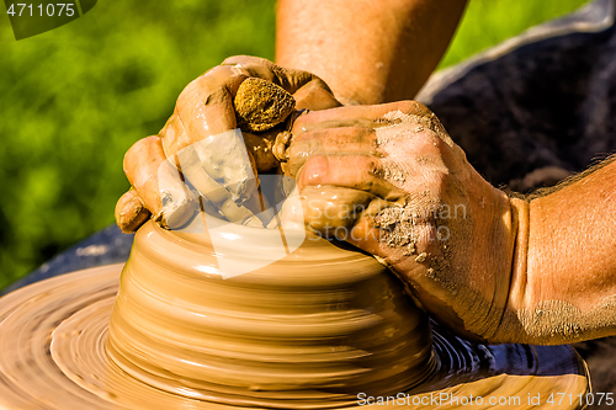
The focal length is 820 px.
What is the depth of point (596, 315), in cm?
52.0
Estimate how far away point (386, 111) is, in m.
0.510
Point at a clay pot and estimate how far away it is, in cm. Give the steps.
Location: (264, 321)
Edge pixels: (116, 302), (429, 341)
Size in pixels = √((429 - 116)² + (341 - 302)²) = 315 px
Real size ≈ 18.0 cm
Depth = focal length × real size / size in pixels = 820 × 18.0 / 315 = 46.9 cm
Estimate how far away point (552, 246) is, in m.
0.522
